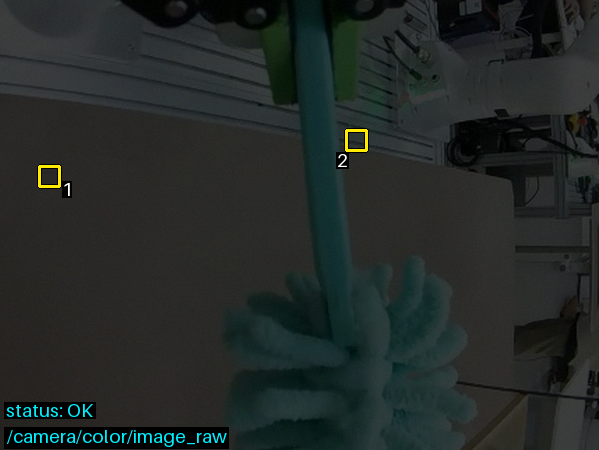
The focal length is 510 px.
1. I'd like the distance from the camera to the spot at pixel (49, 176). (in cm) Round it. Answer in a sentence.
That's 36cm.
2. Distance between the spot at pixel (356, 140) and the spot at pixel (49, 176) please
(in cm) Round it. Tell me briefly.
About 61cm, straight-line.
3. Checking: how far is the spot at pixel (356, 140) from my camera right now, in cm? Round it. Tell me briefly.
About 88cm.
